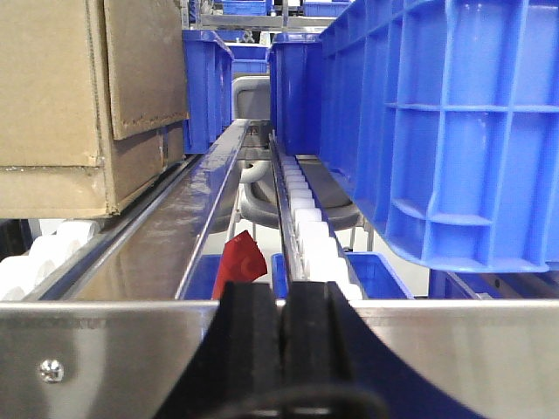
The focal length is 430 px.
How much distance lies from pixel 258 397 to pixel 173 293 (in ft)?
0.49

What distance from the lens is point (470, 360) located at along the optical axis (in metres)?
0.19

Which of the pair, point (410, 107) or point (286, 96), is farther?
point (286, 96)

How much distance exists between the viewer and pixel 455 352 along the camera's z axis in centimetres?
18.6

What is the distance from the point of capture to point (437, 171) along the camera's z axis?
0.23 m

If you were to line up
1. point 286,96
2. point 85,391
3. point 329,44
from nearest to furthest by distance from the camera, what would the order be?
point 85,391 → point 329,44 → point 286,96

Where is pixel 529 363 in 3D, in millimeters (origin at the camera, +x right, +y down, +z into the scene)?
(110, 74, 189)

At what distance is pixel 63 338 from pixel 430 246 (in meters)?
0.19

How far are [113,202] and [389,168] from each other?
19.9 cm

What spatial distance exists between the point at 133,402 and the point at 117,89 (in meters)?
0.21

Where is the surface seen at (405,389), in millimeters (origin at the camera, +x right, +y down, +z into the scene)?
(20, 31, 69)

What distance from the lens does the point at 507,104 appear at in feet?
0.70

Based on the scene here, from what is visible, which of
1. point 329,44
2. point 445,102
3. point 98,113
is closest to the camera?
point 445,102

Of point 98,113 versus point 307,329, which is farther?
point 98,113

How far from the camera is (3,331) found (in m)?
0.17

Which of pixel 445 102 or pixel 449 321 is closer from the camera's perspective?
pixel 449 321

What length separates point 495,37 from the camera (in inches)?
8.24

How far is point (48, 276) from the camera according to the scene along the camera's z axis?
26.0 centimetres

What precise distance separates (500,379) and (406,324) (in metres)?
0.05

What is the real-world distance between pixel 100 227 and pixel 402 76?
0.24 metres

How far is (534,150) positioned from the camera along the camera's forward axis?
0.720 ft

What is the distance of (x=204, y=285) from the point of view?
0.848 feet

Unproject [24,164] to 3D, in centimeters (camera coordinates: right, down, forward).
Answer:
(-17.7, -2.1, 30.4)
